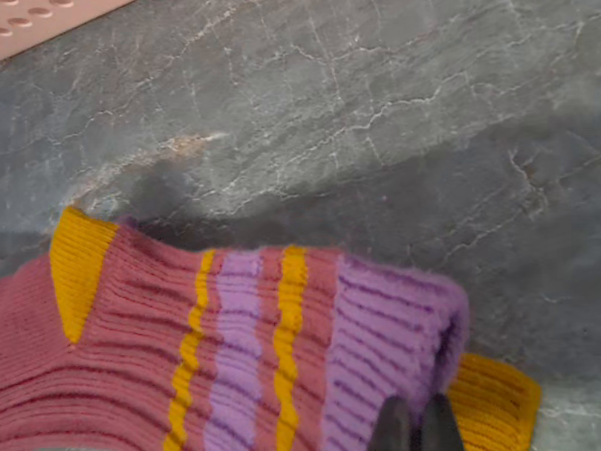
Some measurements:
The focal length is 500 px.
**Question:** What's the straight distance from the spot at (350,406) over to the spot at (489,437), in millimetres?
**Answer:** 58 millimetres

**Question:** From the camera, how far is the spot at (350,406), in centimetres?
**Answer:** 12.7 centimetres

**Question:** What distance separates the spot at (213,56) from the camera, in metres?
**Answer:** 0.237 metres

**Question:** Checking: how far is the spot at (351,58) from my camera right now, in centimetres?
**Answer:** 19.7 centimetres

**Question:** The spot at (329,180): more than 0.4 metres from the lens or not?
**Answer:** no

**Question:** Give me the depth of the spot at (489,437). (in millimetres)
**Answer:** 155 millimetres

